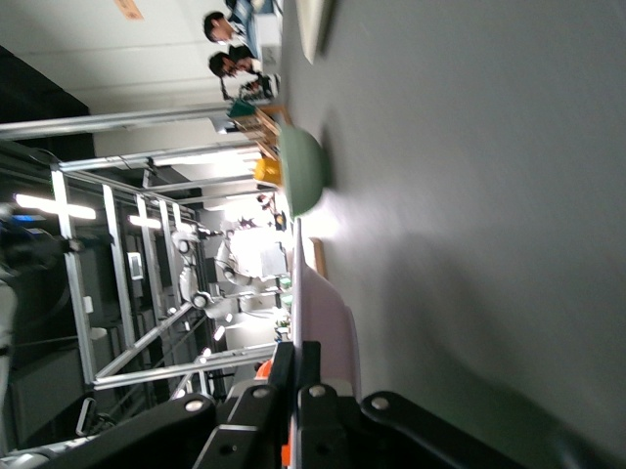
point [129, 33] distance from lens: 3735 millimetres.
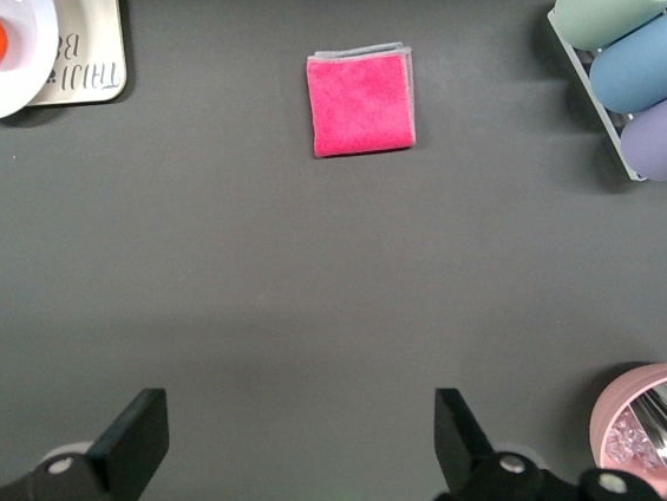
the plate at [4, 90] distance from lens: 578 millimetres.
